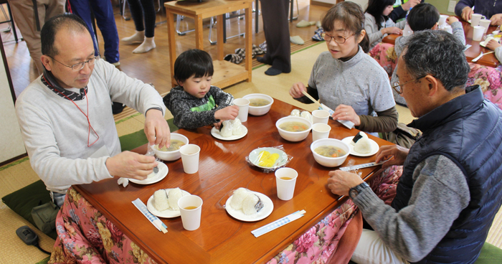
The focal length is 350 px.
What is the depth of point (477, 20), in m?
3.467
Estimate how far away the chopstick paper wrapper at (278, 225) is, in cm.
109.3
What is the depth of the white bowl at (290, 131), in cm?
153.6
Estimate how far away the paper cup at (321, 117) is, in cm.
163.8
